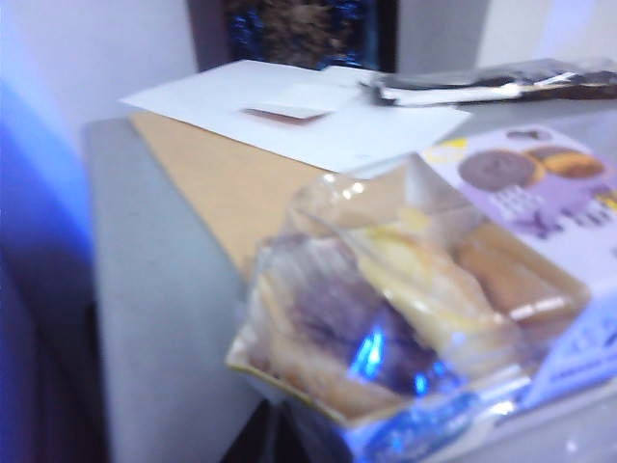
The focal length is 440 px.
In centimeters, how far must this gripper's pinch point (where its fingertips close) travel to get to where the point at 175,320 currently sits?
7.5

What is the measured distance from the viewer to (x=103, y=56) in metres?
0.524

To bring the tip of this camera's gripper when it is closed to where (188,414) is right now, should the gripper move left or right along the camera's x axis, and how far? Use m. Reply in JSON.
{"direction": "left", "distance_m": 0.028}

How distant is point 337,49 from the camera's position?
498 millimetres

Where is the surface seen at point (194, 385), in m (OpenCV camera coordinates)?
(-0.038, 0.047, 0.136)

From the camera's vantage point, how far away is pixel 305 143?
0.272 meters

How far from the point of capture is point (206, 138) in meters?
0.277

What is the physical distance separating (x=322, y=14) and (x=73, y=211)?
42.3cm

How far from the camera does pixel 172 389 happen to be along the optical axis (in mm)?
135

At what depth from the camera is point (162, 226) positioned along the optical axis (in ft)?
0.667

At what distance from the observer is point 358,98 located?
0.334 meters

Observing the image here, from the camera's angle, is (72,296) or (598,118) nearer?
(598,118)

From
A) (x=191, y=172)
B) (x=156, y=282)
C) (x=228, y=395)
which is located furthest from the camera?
(x=191, y=172)

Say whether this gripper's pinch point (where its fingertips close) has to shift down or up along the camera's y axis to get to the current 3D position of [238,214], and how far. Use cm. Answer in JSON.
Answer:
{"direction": "up", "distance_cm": 4.7}

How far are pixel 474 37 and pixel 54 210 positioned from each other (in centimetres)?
59.2

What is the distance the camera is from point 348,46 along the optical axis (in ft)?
1.651

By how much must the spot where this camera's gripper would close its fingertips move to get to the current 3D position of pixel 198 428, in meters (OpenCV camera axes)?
(-0.024, 0.018, 0.030)

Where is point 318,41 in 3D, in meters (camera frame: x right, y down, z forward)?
(0.002, -0.212, 0.490)

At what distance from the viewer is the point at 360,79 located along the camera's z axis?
36.3 cm

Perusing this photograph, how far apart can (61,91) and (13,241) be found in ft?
0.730

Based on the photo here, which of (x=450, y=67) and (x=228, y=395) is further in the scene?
(x=450, y=67)

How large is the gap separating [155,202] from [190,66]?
0.414 meters

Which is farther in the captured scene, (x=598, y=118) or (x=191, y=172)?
(x=598, y=118)

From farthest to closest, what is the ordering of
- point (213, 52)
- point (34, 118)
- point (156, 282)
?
point (34, 118) > point (213, 52) > point (156, 282)

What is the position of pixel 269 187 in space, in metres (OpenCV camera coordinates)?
(-0.025, -0.024, 0.231)

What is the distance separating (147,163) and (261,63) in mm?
202

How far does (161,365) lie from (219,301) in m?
0.031
